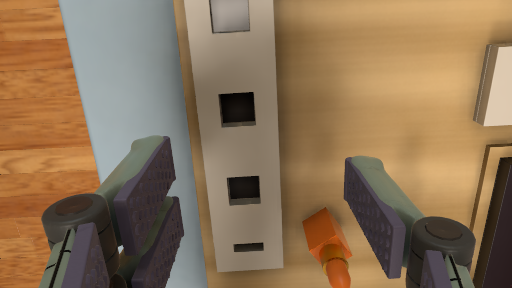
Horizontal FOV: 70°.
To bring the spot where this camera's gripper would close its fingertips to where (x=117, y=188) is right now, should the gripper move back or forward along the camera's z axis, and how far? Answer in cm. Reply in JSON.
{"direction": "back", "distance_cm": 3.0}

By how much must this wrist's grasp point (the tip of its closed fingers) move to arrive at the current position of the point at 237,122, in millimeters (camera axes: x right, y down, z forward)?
(-14, -35, 98)

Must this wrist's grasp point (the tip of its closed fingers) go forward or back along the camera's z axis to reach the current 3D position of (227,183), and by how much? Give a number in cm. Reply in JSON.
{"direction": "forward", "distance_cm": 10.6}

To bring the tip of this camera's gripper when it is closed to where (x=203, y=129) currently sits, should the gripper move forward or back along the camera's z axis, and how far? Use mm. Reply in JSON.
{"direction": "forward", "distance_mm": 91}

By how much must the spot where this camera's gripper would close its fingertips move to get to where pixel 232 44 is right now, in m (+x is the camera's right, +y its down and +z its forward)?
(-0.015, -0.077, 0.072)

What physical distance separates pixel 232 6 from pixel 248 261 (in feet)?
0.557

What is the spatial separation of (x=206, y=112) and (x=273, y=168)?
5.5 centimetres

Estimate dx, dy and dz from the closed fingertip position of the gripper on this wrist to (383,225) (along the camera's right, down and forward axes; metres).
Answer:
(0.035, 0.002, -0.026)

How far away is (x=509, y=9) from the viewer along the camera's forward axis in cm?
21.1

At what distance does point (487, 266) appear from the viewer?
0.263 metres

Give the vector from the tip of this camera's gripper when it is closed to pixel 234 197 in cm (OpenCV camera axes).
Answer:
(-1.7, 1.5, 11.8)

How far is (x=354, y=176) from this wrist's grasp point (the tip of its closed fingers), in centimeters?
3.5

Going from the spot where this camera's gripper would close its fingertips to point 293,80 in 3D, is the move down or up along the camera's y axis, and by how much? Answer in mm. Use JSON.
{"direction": "up", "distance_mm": 60}

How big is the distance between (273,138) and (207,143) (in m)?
0.041

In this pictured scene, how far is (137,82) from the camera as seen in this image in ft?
0.762

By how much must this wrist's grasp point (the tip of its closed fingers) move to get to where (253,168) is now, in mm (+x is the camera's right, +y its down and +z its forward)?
(-4, -6, 101)

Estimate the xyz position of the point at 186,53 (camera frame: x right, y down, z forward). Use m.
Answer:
(-0.041, -0.054, 0.217)

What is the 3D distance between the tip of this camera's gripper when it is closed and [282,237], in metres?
0.130

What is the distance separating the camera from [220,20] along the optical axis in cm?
20.6

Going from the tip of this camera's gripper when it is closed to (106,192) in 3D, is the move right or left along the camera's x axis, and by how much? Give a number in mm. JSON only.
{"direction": "left", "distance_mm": 42}
